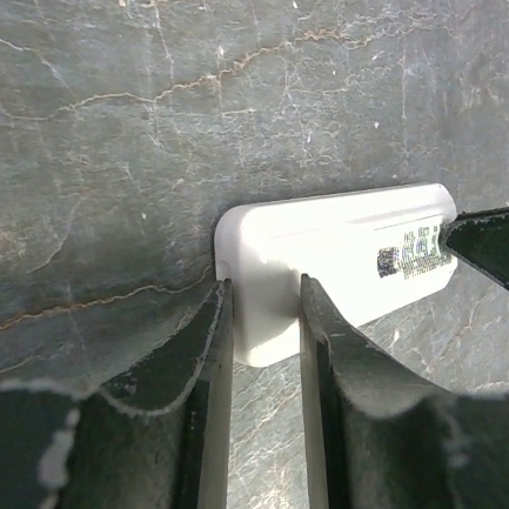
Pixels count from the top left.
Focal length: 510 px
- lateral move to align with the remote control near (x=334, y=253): right 0.02 metres
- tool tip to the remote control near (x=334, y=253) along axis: 0.02 metres
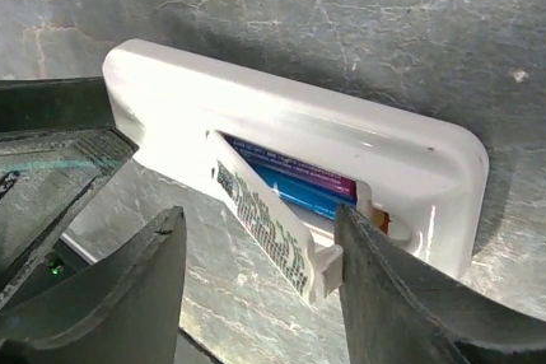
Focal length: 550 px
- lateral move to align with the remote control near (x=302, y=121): right 0.01 metres
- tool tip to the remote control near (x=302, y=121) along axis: 0.02 metres
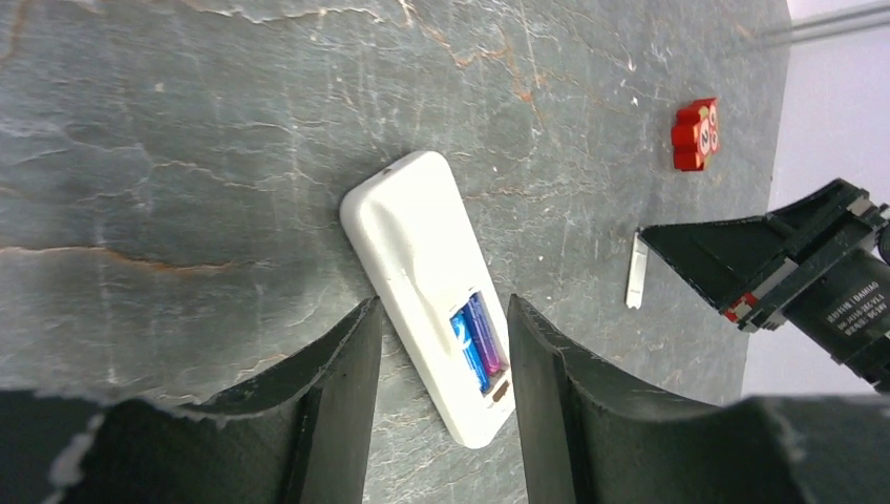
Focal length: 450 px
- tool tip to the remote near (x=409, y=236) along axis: 0.03 metres
